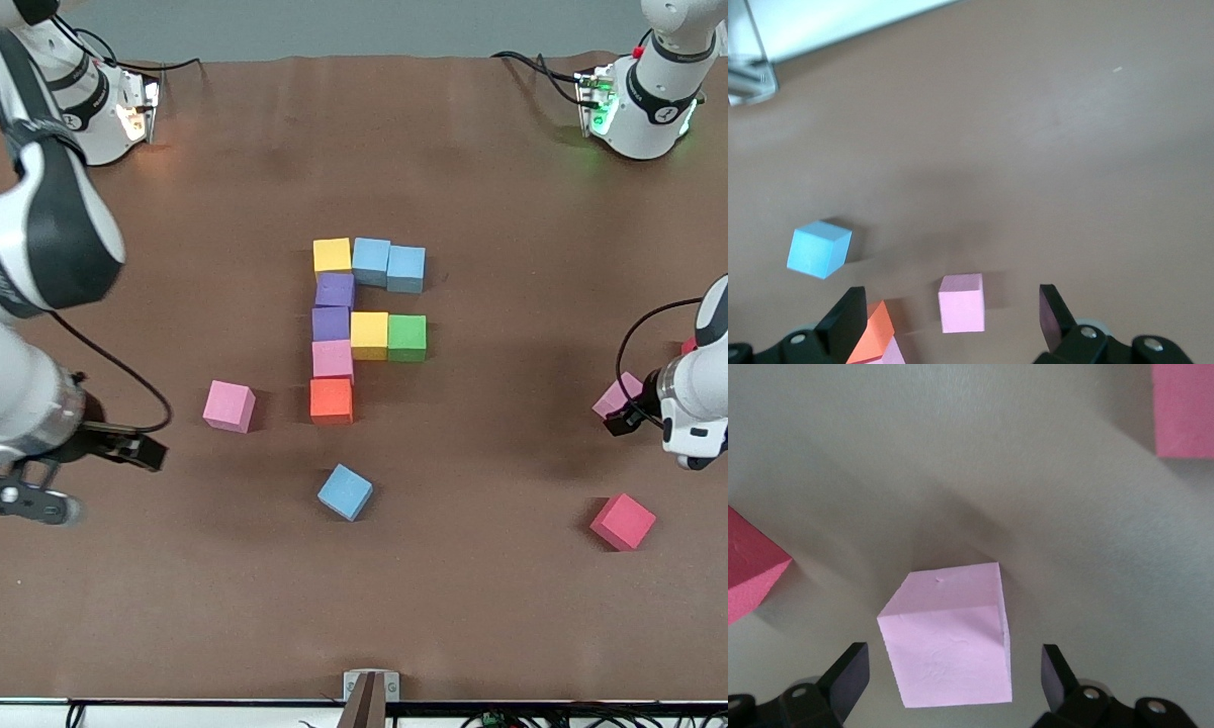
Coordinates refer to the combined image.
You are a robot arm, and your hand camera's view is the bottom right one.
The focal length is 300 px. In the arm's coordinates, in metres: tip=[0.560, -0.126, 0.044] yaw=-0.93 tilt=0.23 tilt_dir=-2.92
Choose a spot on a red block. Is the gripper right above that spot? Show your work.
Red block: pixel (747, 572)
Where the gripper would land: (954, 660)
Offset right in the picture ≈ -0.131 m
Offset up in the picture ≈ 0.043 m
Picture right, in the arm's axes = (cos(yaw), sin(yaw)) = (cos(-0.93), sin(-0.93)) = (0.598, -0.802)
Picture up, in the arm's axes = (-sin(yaw), cos(yaw)) = (0.802, 0.598)
Move = offset right · picture right + offset up · picture up = -0.131 · (0.598, -0.802) + 0.043 · (0.802, 0.598) = (-0.044, 0.131) m
Goal = tip + move = (0.560, -0.126) + (-0.044, 0.131) = (0.516, 0.005) m
Distance to move = √((-0.044)² + 0.131²) = 0.138 m
Lined up (within 0.02 m)? 0.138 ≥ 0.02, so no
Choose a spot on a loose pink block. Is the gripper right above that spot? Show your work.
Loose pink block: pixel (948, 641)
Where the gripper would land: (954, 660)
Offset right in the picture ≈ -0.001 m
Offset up in the picture ≈ 0.018 m
Picture right, in the arm's axes = (cos(yaw), sin(yaw)) = (cos(-0.93), sin(-0.93)) = (0.598, -0.802)
Picture up, in the arm's axes = (-sin(yaw), cos(yaw)) = (0.802, 0.598)
Move = offset right · picture right + offset up · picture up = -0.001 · (0.598, -0.802) + 0.018 · (0.802, 0.598) = (0.014, 0.012) m
Goal = tip + move = (0.560, -0.126) + (0.014, 0.012) = (0.574, -0.114) m
Distance to move = √(0.014² + 0.012²) = 0.018 m
Lined up (within 0.02 m)? 0.018 < 0.02, so yes
